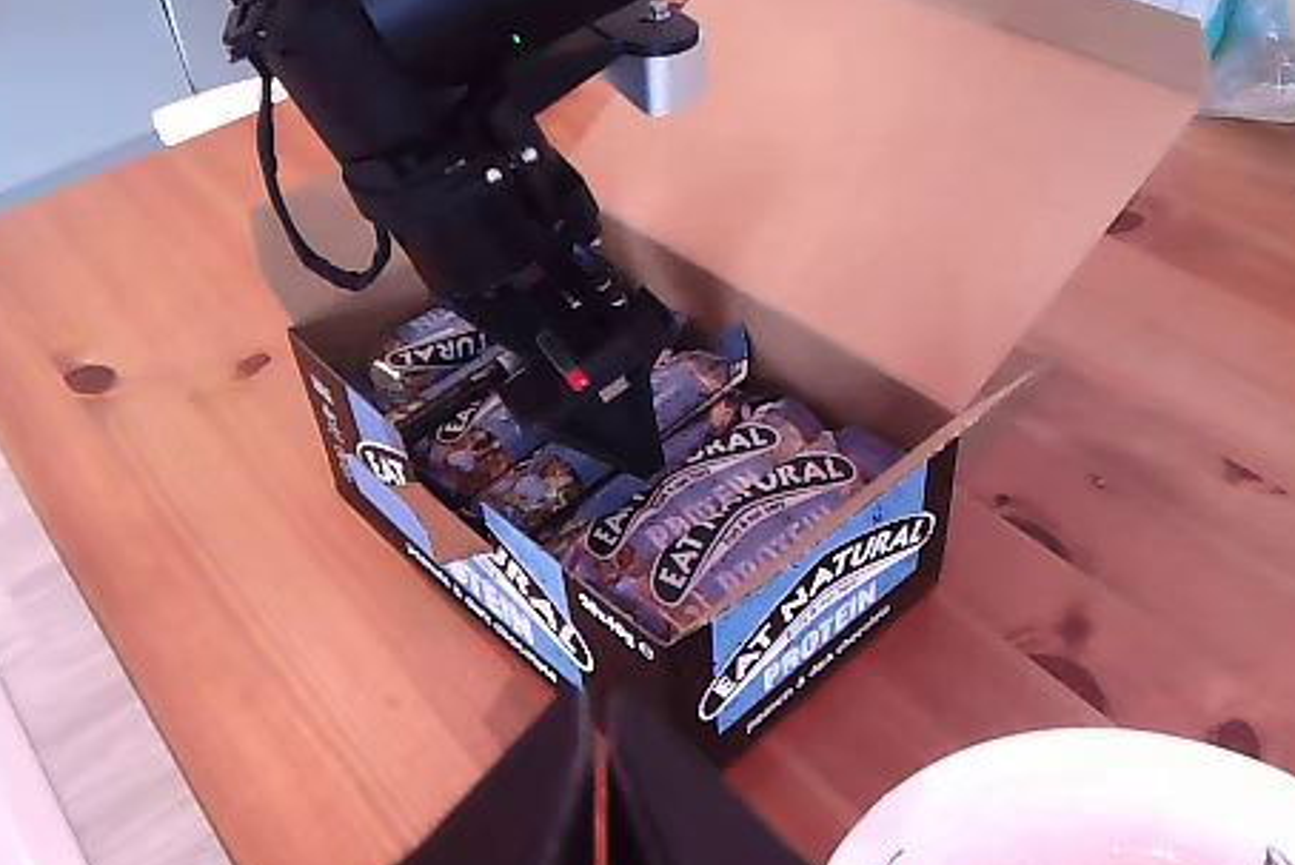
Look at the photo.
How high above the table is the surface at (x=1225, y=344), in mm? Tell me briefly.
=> The surface at (x=1225, y=344) is 0 mm above the table.
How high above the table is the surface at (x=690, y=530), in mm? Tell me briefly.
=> The surface at (x=690, y=530) is 66 mm above the table.
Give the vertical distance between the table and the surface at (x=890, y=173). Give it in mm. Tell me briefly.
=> Measured up from the table, the surface at (x=890, y=173) is at 124 mm.
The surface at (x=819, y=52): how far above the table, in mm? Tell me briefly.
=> Measured up from the table, the surface at (x=819, y=52) is at 145 mm.
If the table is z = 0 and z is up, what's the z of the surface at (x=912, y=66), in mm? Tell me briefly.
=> Relative to the table, the height of the surface at (x=912, y=66) is 149 mm.
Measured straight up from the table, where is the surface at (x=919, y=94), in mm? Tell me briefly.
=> Measured up from the table, the surface at (x=919, y=94) is at 143 mm.
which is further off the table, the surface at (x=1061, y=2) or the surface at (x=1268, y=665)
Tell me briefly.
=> Of the surface at (x=1061, y=2) and the surface at (x=1268, y=665), the surface at (x=1061, y=2) is higher.
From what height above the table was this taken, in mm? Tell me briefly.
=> The lens's height over the table is 381 mm.
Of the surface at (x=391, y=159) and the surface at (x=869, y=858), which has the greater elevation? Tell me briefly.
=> Of the surface at (x=391, y=159) and the surface at (x=869, y=858), the surface at (x=391, y=159) is higher.
